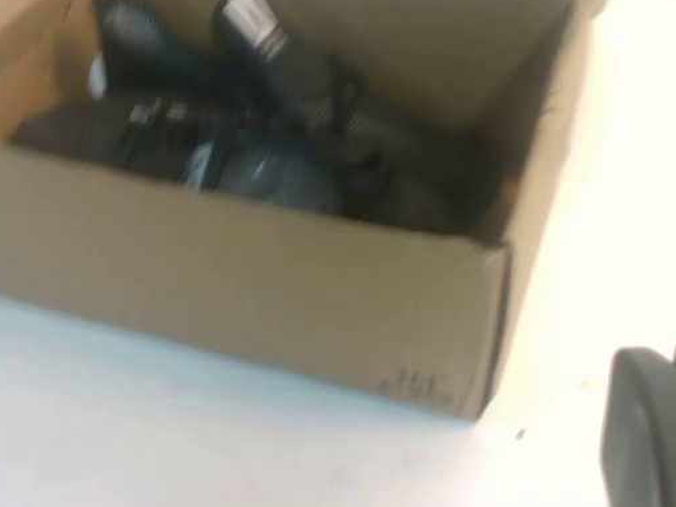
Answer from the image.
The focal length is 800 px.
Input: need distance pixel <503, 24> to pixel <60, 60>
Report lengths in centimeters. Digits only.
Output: 28.0
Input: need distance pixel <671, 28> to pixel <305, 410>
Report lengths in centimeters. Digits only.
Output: 44.7
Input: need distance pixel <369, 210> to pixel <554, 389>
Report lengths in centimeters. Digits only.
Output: 13.8
